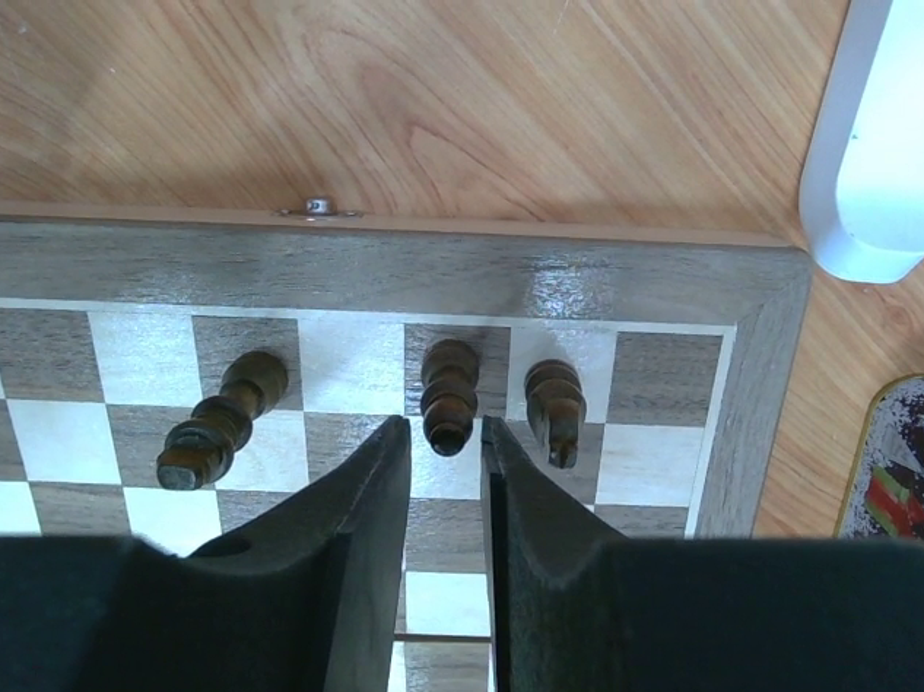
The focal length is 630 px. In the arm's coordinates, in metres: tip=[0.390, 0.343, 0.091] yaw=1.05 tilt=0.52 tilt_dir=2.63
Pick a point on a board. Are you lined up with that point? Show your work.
Board: pixel (353, 270)
Where the gripper would land: (445, 422)
Gap right in the image ~ -0.026 m
Gap up in the image ~ 0.030 m
Image right, in the arm's axes = (cos(yaw), sin(yaw)) = (cos(1.05), sin(1.05)) = (0.498, 0.867)
Image up, in the arm's axes = (-sin(yaw), cos(yaw)) = (-0.867, 0.498)
Move = gap right * image right + gap up * image up = -0.026 * (0.498, 0.867) + 0.030 * (-0.867, 0.498) = (-0.039, -0.008) m
New position = tip + move = (0.390, 0.343) + (-0.039, -0.008) = (0.351, 0.335) m
Distance to move = sqrt((-0.039)**2 + (-0.008)**2) = 0.040 m
Lined up (within 0.02 m)? 0.040 >= 0.02, so no
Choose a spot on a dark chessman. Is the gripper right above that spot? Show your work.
Dark chessman: pixel (450, 391)
Where the gripper would land: (445, 422)
Gap right in the image ~ 0.001 m
Gap up in the image ~ 0.004 m
Image right, in the arm's axes = (cos(yaw), sin(yaw)) = (cos(1.05), sin(1.05)) = (0.498, 0.867)
Image up, in the arm's axes = (-sin(yaw), cos(yaw)) = (-0.867, 0.498)
Move = gap right * image right + gap up * image up = 0.001 * (0.498, 0.867) + 0.004 * (-0.867, 0.498) = (-0.003, 0.003) m
New position = tip + move = (0.390, 0.343) + (-0.003, 0.003) = (0.387, 0.346) m
Distance to move = sqrt((-0.003)**2 + 0.003**2) = 0.004 m
Lined up (within 0.02 m)? 0.004 < 0.02, so yes
